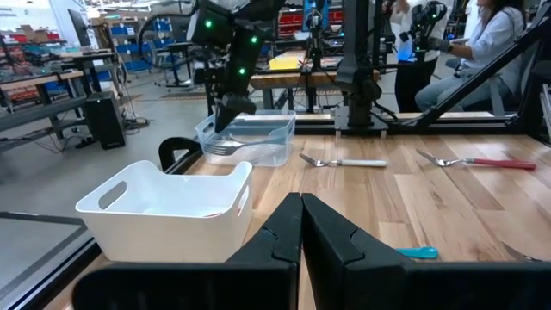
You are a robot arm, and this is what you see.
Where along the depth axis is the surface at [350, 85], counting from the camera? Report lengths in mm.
Around 636mm.
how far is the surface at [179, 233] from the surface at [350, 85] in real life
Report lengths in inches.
Around 19.5in.
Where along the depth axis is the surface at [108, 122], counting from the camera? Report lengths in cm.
Around 324.2cm.
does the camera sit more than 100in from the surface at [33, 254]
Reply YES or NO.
NO.
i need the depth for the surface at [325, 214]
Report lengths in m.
Around 0.083m.
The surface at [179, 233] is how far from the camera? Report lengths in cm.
Around 30.7cm.
